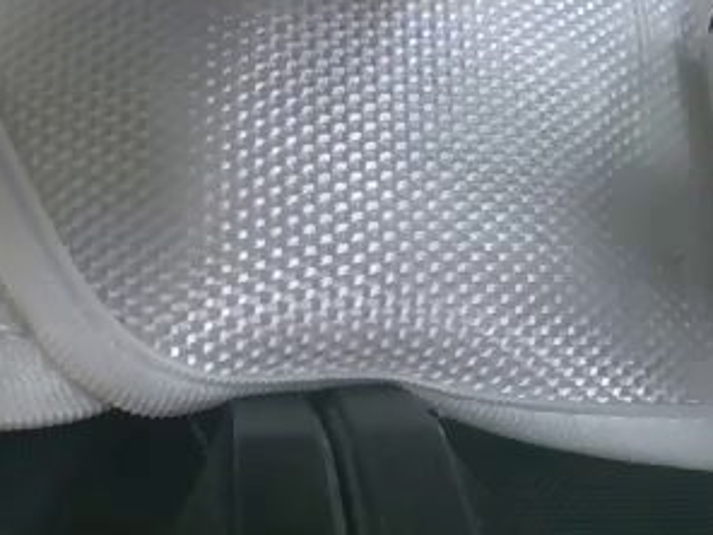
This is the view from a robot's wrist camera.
distance from camera to the surface at column 704, row 461 (metres): 0.11
the surface at column 646, row 437 camera range (metres): 0.10
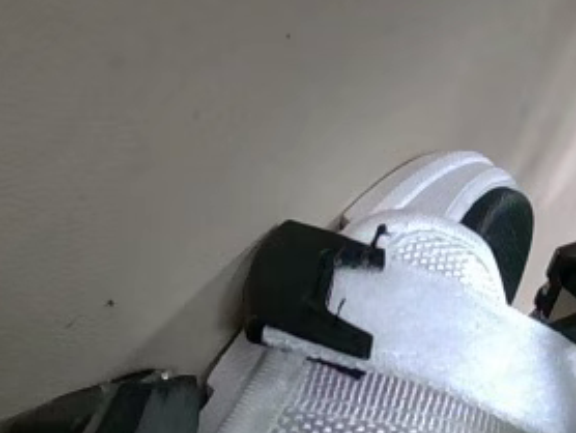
distance from camera to the surface at column 315, row 293 (metres): 0.11
the surface at column 305, row 313 camera range (metres): 0.11
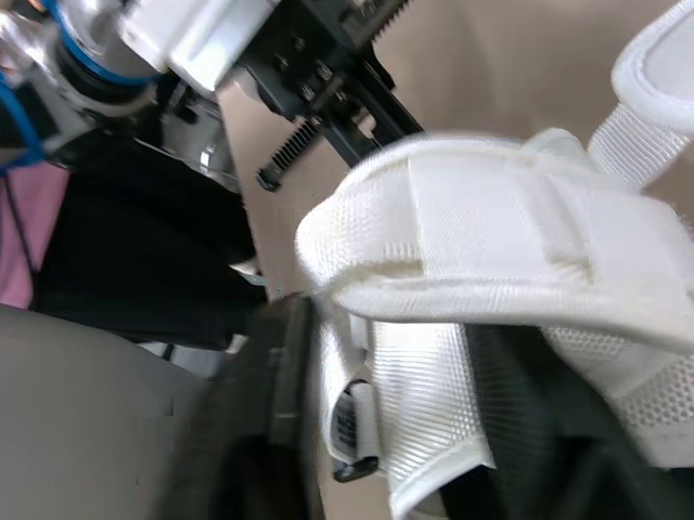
distance from camera to the folded white strap located at column 488, row 218 (metres): 0.07
the surface at column 517, row 189 camera range (metres): 0.07
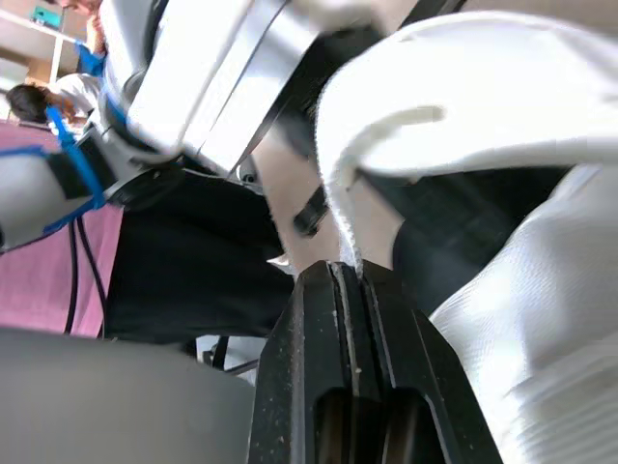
distance from camera to the surface at column 604, row 260 (metres): 0.10
the surface at column 556, row 347 camera range (metres): 0.11
